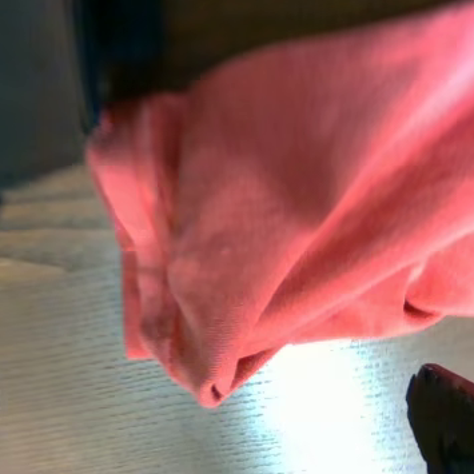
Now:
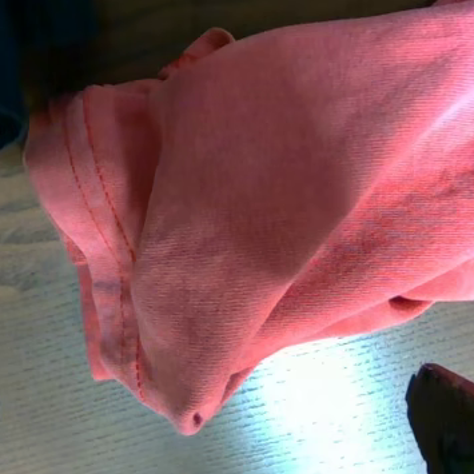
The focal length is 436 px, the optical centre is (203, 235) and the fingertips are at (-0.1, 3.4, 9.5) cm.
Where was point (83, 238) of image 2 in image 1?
[135, 227]
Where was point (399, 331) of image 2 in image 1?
[410, 340]
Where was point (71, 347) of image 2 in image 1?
[107, 327]
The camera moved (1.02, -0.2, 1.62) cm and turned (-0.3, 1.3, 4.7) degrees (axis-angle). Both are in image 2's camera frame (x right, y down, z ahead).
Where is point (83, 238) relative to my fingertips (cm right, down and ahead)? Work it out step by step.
Same point in image 1: (135, 227)
Lens distortion: small
Without the rotation = (135, 227) rotated by (0.3, -1.3, -4.7) degrees = (124, 231)
Disparity in x = 124 - 83 = 41 px
Pixels from centre = 124 - 203 = -79 px
Depth = (focal length × move right - pixels from centre × move ahead) / disparity = (436 × 1.02 - (-79) × 1.62) / 41 = (444.72 - (-127.98)) / 41 = 572.7 / 41 = 14.0 cm
Right of the camera = (x - centre x) × depth / focal length = (83 - 203) × 14.0 / 436 = -3.9 cm
Down from the camera = (y - centre y) × depth / focal length = (238 - 235) × 14.0 / 436 = 0.1 cm
From the fingertips = (right, down, depth) - fingertips = (-3.9, 0.1, 14.0) - (-0.1, 3.4, 9.5) = (-3.8, -3.3, 4.5) cm
Between the fingers? no
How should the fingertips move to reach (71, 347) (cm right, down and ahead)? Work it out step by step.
Same point in image 1: (107, 327)
Lens distortion: small
Without the rotation = (107, 327) rotated by (0.3, -1.3, -4.7) degrees = (105, 333)
Disparity in x = 105 - 71 = 34 px
Pixels from centre = 105 - 203 = -98 px
Depth = (focal length × move right - pixels from centre × move ahead) / disparity = (436 × 1.02 - (-98) × 1.62) / 34 = (444.72 - (-158.76)) / 34 = 603.48 / 34 = 17.7 cm
Right of the camera = (x - centre x) × depth / focal length = (71 - 203) × 17.7 / 436 = -5.4 cm
Down from the camera = (y - centre y) × depth / focal length = (347 - 235) × 17.7 / 436 = 4.5 cm
From the fingertips = (right, down, depth) - fingertips = (-5.4, 4.5, 17.7) - (-0.1, 3.4, 9.5) = (-5.3, 1.1, 8.2) cm
Between the fingers? no
